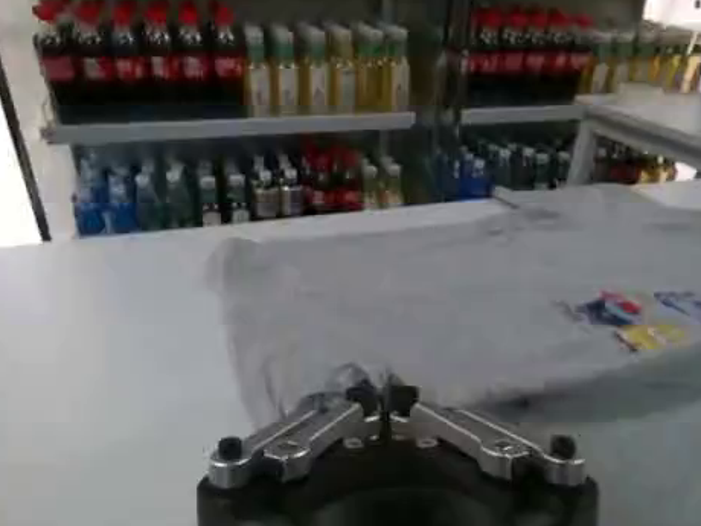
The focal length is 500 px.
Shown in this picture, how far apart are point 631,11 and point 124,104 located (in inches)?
67.37

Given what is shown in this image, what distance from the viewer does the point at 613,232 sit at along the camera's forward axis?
21.30 inches

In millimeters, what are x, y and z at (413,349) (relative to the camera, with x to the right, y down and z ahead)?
(45, 62, 357)

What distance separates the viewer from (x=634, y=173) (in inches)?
64.47

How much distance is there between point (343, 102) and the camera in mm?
1276

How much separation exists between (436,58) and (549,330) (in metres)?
0.992

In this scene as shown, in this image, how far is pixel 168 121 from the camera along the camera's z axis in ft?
3.787

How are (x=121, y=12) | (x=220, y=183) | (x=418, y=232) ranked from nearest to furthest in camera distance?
1. (x=418, y=232)
2. (x=121, y=12)
3. (x=220, y=183)

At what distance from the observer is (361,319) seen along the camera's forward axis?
387 mm

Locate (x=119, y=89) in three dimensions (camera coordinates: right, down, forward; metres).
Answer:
(-0.521, -0.392, 1.135)

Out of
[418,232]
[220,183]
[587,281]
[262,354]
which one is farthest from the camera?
[220,183]

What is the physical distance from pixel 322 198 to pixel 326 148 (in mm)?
161

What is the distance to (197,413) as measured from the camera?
0.981 feet

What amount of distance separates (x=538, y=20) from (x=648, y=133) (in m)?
0.509

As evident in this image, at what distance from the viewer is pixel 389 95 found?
130.3 cm

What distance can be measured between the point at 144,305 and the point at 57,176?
1.188m

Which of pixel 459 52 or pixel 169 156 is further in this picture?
pixel 169 156

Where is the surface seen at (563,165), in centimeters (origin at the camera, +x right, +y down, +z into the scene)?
(64.6, -29.6, 152.8)

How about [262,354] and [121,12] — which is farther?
[121,12]

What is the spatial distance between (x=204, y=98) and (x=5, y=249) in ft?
2.714

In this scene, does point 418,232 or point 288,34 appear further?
point 288,34

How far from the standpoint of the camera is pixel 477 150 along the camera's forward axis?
1.543 meters

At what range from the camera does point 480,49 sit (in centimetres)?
133.3
